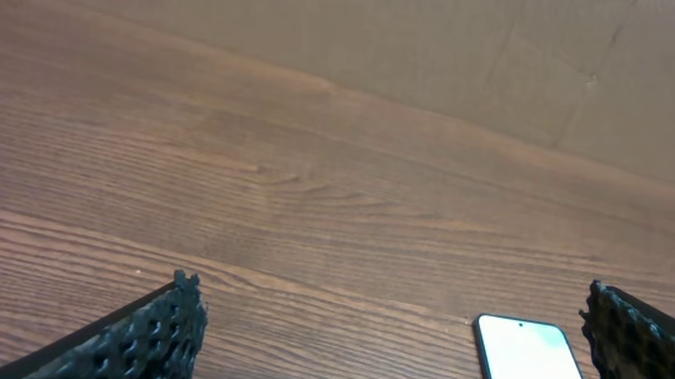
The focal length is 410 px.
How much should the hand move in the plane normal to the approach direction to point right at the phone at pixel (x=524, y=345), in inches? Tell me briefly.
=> You'd move 3.7 in right and 7.2 in down.
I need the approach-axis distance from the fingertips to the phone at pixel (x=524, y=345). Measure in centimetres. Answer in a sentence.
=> Ignoring sideways offset, the phone at pixel (x=524, y=345) is ahead of the fingertips along the tool axis by 13.7 cm.
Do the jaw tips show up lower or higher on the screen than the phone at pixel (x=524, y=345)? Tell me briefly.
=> The jaw tips are higher in the frame.
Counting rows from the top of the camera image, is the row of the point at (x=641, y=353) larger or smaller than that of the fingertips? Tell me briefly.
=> The row number is larger for the point at (x=641, y=353).
